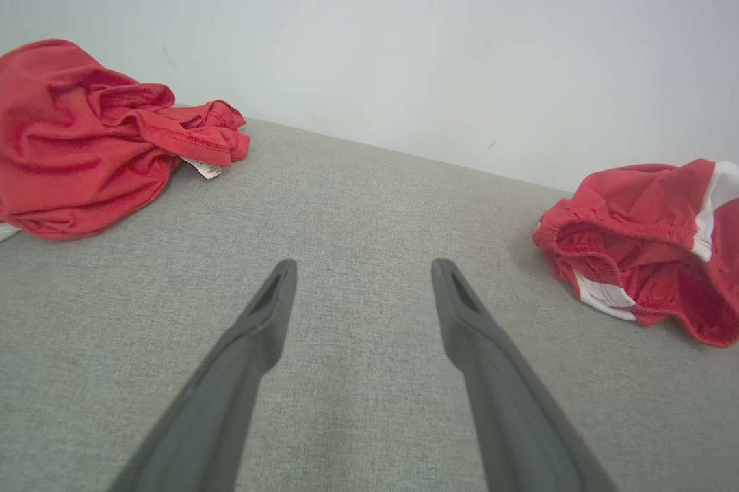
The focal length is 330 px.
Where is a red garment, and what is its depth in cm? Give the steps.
Position in the image: (646, 204)
Edge pixels: (646, 164), (661, 321)
Size in pixels = sqrt((661 - 646)**2 + (321 - 164)**2) = 158 px
True size ~ 13.4 cm
Depth = focal length * true size / size in pixels = 330 * 13.4 / 158 = 28.0 cm
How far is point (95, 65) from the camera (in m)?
0.266
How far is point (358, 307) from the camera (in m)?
0.223
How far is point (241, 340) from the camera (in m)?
0.077
